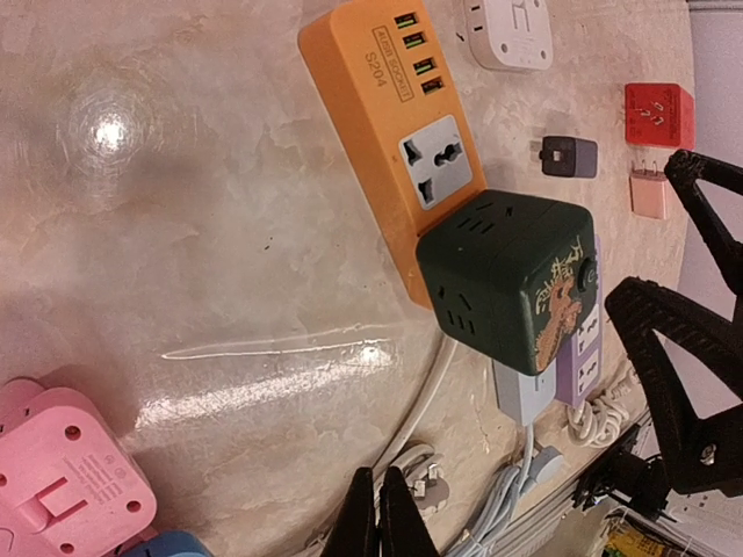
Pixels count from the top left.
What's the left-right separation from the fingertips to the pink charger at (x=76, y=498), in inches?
My estimate is 4.3 inches to the left.

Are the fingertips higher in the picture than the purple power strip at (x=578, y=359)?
No.

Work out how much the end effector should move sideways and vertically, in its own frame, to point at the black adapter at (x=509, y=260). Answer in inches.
To center the black adapter at (x=509, y=260) on the tool axis, the gripper moves 1.8 inches to the right and 1.3 inches up.

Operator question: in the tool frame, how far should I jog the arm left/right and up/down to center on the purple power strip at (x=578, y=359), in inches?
Move the gripper 6.6 inches to the right and 4.1 inches down.

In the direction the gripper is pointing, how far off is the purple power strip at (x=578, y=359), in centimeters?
Roughly 17.9 centimeters.

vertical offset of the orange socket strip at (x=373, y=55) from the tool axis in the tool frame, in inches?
You'd move 4.0 inches up.

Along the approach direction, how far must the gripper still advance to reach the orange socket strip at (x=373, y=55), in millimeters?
107 millimeters in the pointing direction.

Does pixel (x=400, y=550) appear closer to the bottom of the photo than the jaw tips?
Yes.

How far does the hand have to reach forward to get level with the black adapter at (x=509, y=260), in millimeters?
Estimated 65 millimeters.

